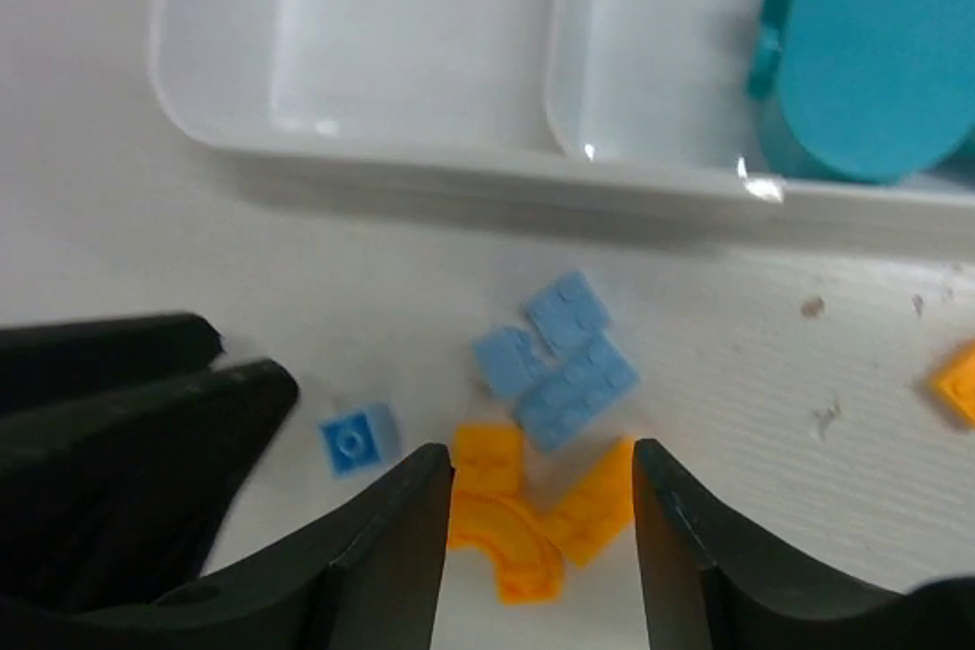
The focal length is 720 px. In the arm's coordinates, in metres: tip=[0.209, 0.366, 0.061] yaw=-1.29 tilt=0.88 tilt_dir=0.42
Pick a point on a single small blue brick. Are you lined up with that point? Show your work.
Single small blue brick: pixel (354, 441)
Going straight down, the gripper lands at: (566, 439)
Offset right in the image: about -0.054 m
Offset up in the image: about 0.000 m
Image right, in the arm's axes = (cos(yaw), sin(yaw)) = (cos(-1.29), sin(-1.29)) = (0.277, -0.961)
Image up, in the arm's axes = (-sin(yaw), cos(yaw)) = (0.961, 0.277)
Move = offset right * image right + offset up * image up = -0.054 * (0.277, -0.961) + 0.000 * (0.961, 0.277) = (-0.015, 0.052) m
Goal = tip + move = (0.209, 0.366) + (-0.015, 0.052) = (0.194, 0.418) m
Length of the move = sqrt((-0.015)^2 + 0.052^2) = 0.054 m
Lined up (within 0.02 m)? 0.054 >= 0.02, so no
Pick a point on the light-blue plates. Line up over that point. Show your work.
Light-blue plates: pixel (562, 369)
Going straight down, the gripper lands at: (566, 439)
Offset right in the image: about 0.000 m
Offset up in the image: about 0.018 m
Image right, in the arm's axes = (cos(yaw), sin(yaw)) = (cos(-1.29), sin(-1.29)) = (0.277, -0.961)
Image up, in the arm's axes = (-sin(yaw), cos(yaw)) = (0.961, 0.277)
Move = offset right * image right + offset up * image up = 0.000 * (0.277, -0.961) + 0.018 * (0.961, 0.277) = (0.017, 0.005) m
Goal = tip + move = (0.209, 0.366) + (0.017, 0.005) = (0.226, 0.371) m
Length of the move = sqrt(0.017^2 + 0.005^2) = 0.018 m
Already lined up (within 0.02 m)? 0.018 < 0.02, so yes
